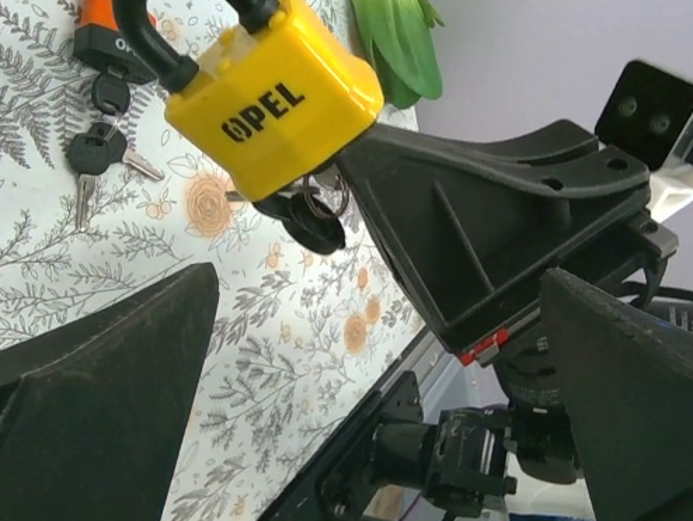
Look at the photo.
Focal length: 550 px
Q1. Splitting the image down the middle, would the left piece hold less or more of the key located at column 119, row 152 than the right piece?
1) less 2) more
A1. 2

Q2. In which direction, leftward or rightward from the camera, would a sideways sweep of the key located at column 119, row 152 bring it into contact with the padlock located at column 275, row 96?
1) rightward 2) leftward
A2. 1

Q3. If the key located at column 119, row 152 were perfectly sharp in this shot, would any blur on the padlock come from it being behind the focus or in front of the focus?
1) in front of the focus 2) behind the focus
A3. 1

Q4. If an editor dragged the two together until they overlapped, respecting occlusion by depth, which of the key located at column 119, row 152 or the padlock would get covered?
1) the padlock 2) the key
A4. 2

